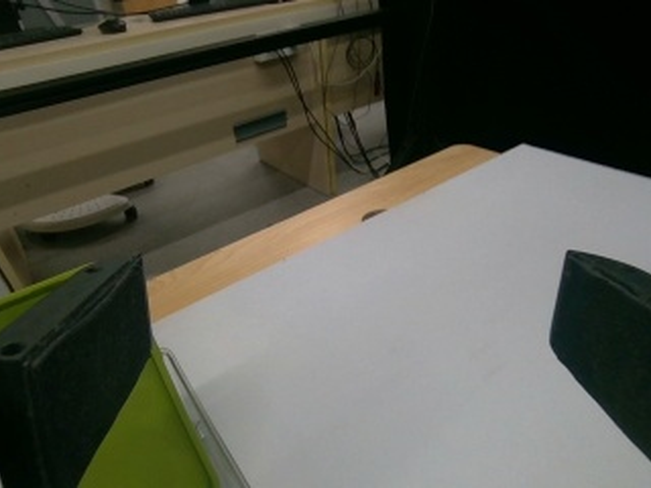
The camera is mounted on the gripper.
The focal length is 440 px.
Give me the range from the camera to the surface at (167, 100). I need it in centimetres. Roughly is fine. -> 131 centimetres
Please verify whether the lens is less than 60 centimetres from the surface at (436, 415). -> yes
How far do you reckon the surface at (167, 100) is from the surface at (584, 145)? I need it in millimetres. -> 1145 millimetres
